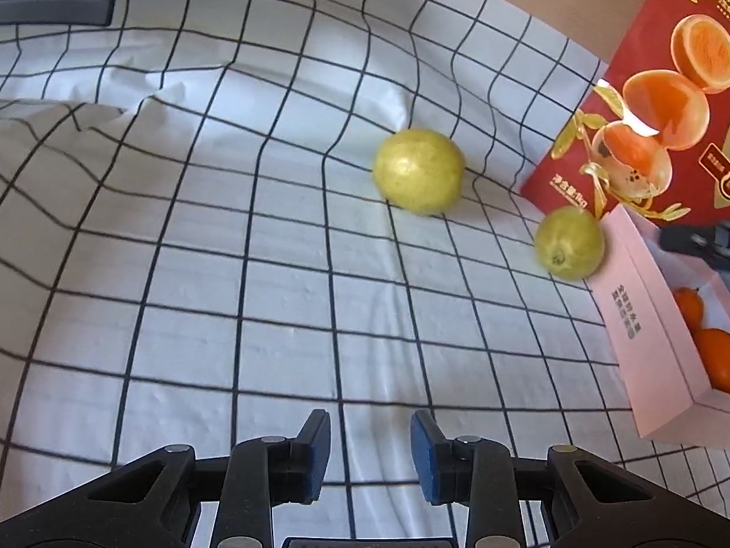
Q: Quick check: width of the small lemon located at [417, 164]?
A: 59 millimetres
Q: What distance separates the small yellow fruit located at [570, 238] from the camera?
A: 295 millimetres
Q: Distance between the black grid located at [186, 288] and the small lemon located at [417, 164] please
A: 162 millimetres
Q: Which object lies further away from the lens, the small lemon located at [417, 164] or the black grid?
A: The small lemon
